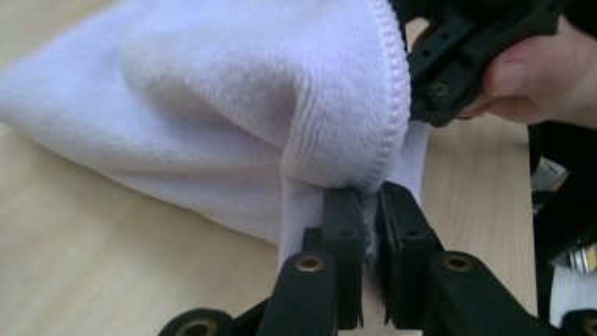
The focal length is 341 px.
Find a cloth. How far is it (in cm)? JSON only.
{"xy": [235, 101], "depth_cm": 9.9}
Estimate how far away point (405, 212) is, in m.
0.087
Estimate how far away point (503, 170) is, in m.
0.287
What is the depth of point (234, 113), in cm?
10.1
